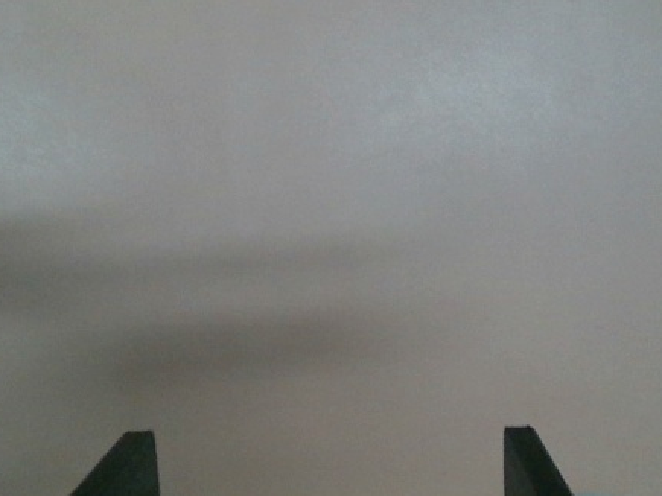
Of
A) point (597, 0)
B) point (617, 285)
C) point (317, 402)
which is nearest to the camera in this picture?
point (597, 0)

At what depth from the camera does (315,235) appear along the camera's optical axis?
0.610 m

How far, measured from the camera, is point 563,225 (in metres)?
0.584

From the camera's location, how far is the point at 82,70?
608mm

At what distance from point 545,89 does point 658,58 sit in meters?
0.114

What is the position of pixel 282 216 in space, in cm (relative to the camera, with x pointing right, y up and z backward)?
(-4.9, 3.3, -61.1)

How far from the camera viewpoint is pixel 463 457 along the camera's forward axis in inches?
24.88

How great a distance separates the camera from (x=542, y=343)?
60.4cm

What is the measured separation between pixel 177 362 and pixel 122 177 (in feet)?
0.669

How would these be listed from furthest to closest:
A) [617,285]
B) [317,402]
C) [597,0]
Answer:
[317,402] → [617,285] → [597,0]

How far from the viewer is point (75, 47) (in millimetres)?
605

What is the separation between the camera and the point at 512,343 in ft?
1.994

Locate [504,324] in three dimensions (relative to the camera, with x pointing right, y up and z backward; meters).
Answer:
(0.181, -0.080, -0.606)

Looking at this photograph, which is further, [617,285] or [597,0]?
[617,285]

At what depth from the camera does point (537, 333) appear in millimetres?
604

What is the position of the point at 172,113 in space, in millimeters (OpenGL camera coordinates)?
(-160, 138, -605)

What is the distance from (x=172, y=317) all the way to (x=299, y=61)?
29.7cm

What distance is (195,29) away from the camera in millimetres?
590

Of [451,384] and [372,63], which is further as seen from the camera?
[451,384]

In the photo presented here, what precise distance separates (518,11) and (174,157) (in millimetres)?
375

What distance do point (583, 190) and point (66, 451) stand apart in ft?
2.033

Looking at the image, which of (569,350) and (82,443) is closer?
(569,350)

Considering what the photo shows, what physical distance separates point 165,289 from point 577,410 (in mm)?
453
